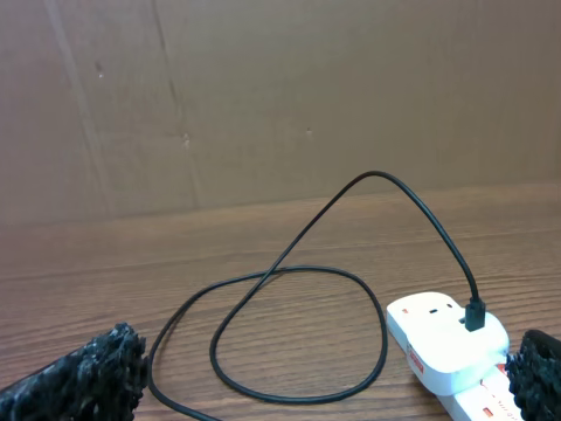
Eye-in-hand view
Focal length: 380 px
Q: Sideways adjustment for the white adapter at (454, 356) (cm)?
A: right 8.0 cm
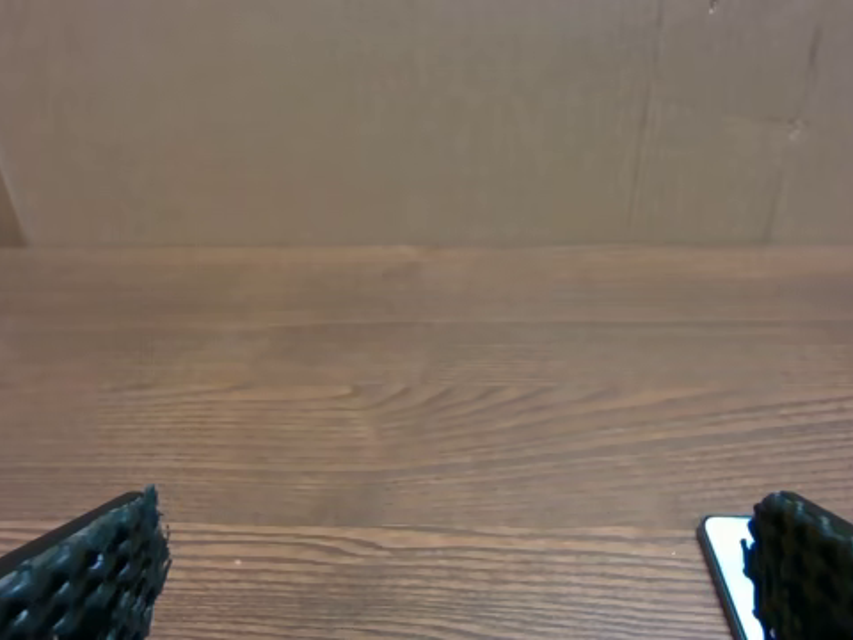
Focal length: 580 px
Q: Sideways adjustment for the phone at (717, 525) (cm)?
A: right 13.6 cm
